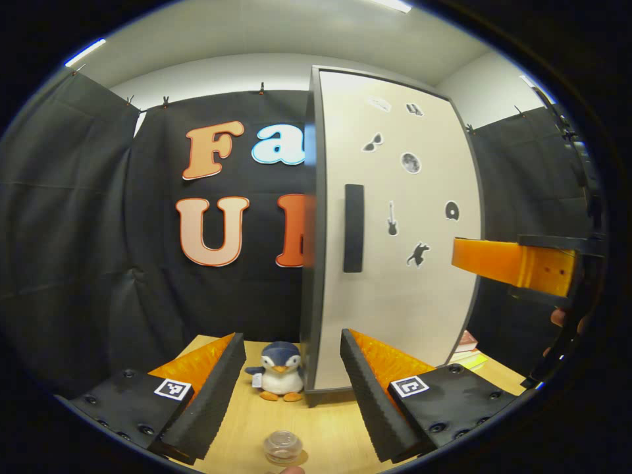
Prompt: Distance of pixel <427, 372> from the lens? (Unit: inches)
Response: approximately 2.8 inches

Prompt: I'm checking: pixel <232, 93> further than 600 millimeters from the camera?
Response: yes

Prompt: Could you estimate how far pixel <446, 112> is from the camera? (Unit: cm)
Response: approximately 36.8 centimeters

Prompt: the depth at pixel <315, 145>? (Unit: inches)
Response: approximately 13.9 inches

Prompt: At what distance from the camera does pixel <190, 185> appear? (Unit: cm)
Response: approximately 79.3 centimeters

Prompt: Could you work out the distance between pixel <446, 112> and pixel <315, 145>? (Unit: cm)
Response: approximately 38.1 centimeters

